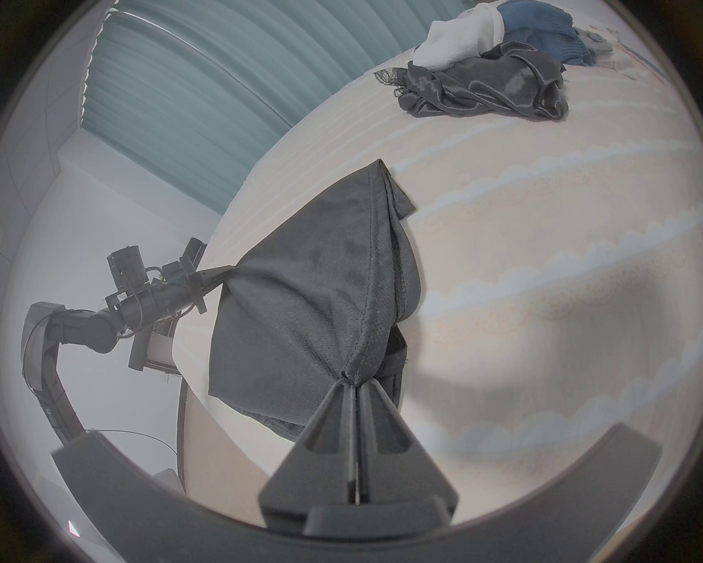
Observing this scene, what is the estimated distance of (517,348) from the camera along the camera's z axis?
7.2 cm

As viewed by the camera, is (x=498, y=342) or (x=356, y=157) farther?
(x=356, y=157)

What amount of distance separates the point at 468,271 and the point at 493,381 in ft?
0.20

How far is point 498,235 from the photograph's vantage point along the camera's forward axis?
0.321 ft

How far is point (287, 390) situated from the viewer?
0.13 m

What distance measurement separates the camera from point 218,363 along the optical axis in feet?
0.70

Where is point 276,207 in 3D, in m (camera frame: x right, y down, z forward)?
(-0.157, -0.155, 0.368)

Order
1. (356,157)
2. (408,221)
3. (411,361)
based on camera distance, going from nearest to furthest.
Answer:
(411,361) → (408,221) → (356,157)

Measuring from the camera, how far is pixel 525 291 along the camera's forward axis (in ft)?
0.26

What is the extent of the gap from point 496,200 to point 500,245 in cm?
3.7

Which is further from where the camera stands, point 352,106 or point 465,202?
point 352,106

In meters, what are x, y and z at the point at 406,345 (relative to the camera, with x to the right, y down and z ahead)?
(0.033, 0.037, 0.106)

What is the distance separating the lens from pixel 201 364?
12.57 inches

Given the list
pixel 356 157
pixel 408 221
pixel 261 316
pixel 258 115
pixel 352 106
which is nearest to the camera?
pixel 408 221

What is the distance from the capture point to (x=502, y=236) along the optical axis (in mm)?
96

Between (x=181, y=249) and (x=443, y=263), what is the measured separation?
2.96 meters

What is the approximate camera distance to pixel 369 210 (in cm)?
15.3

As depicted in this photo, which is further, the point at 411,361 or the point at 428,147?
the point at 428,147

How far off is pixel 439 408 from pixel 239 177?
2335mm

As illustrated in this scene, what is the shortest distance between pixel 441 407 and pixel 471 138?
0.22 metres

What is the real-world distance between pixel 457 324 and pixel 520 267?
4.9cm

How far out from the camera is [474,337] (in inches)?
3.46

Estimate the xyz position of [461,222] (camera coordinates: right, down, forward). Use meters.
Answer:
(0.077, -0.041, 0.117)
